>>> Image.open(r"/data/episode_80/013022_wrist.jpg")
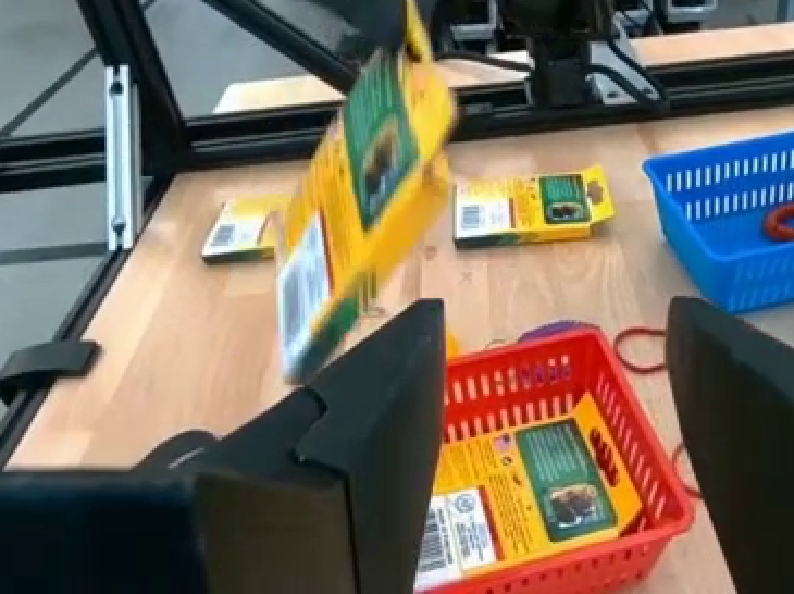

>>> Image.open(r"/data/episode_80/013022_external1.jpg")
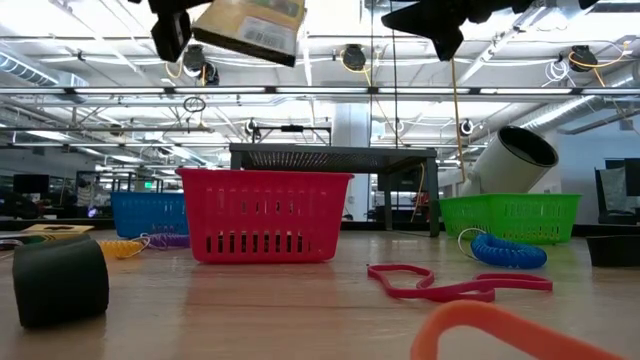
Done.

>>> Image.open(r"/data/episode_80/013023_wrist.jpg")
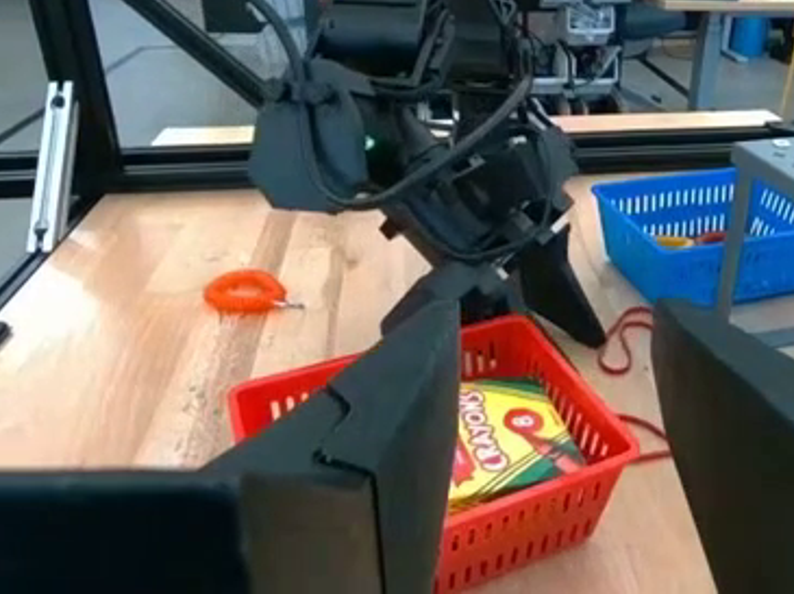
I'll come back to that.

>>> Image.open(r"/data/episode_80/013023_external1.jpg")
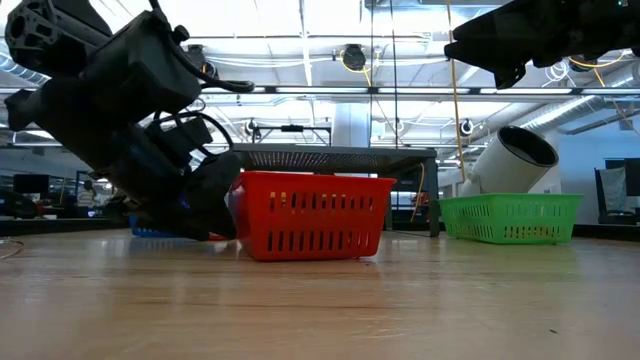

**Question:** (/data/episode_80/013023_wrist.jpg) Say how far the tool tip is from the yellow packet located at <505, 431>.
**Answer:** about 21.9 centimeters

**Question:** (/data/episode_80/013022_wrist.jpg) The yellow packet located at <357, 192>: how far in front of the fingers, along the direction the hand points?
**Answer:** about 9.4 centimeters

